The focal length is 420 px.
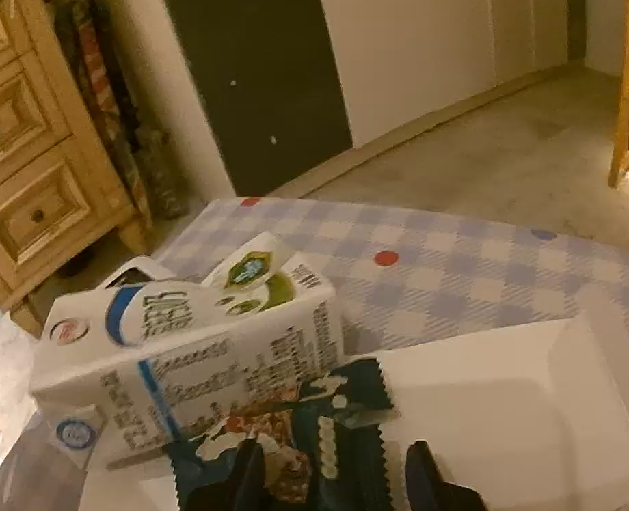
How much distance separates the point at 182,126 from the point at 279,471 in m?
1.045

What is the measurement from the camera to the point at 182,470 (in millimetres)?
119

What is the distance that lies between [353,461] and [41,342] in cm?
11.6

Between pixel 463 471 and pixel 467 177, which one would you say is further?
pixel 467 177

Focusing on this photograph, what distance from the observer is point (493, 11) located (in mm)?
1281

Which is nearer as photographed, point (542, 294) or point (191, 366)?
point (191, 366)

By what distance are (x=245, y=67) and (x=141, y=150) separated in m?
0.451

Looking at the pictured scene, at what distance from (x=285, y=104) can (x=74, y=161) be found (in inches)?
20.30

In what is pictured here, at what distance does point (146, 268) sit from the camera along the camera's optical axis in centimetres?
23.4

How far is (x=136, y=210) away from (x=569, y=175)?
1181mm

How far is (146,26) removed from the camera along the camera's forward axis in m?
0.828

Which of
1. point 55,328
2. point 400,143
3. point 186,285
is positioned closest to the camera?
point 55,328

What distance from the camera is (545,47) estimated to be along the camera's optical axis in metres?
1.581

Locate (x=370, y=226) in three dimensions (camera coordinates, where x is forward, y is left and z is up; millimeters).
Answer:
(242, -32, 17)

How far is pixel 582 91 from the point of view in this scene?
5.174 feet

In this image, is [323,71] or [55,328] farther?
[323,71]

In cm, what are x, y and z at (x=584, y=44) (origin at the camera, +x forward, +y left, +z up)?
(178.4, -143.0, 128.4)

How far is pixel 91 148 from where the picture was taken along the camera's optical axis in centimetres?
89.1

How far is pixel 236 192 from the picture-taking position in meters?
1.014

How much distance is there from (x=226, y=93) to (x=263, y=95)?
94 millimetres

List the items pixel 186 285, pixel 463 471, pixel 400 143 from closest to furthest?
pixel 463 471, pixel 186 285, pixel 400 143

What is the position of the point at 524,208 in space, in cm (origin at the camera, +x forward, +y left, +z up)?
(93.3, -50.1, 13.6)

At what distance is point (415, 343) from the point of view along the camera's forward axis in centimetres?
16.9
